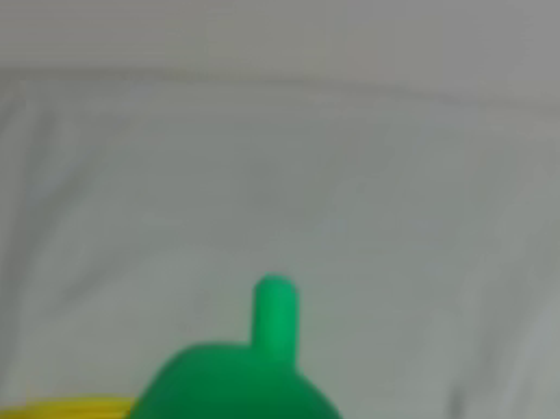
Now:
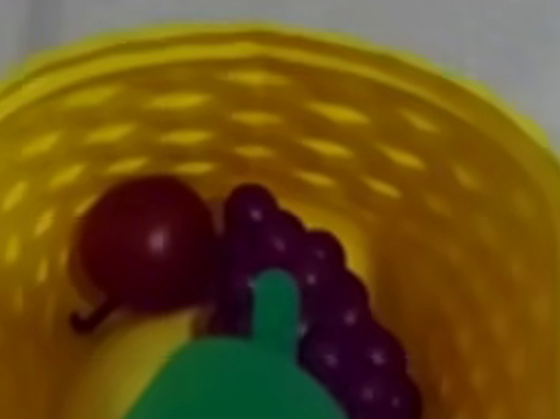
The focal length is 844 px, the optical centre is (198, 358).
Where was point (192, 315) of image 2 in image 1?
out of view
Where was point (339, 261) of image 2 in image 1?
out of view
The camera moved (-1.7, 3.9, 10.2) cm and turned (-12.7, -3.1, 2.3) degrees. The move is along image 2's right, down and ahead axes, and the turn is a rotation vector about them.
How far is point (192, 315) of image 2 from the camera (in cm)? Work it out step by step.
Match in image 1: out of view, so can't triangulate
Depth ≈ 30.8 cm
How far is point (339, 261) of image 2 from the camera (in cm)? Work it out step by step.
Match in image 1: out of view, so can't triangulate
Depth ≈ 29.2 cm
